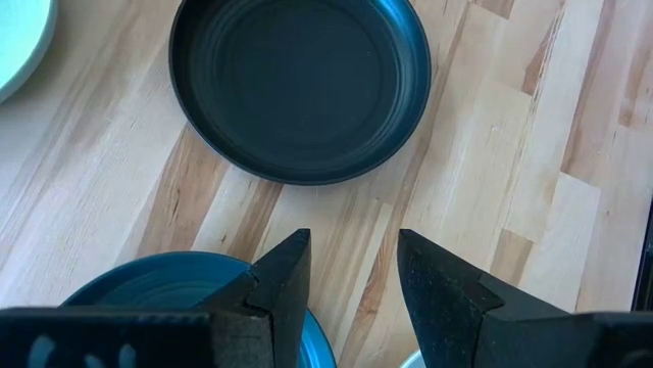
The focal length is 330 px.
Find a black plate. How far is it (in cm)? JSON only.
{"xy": [301, 87], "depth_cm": 26.5}
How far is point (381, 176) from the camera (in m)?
0.27
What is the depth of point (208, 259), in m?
0.21
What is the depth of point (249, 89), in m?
0.26
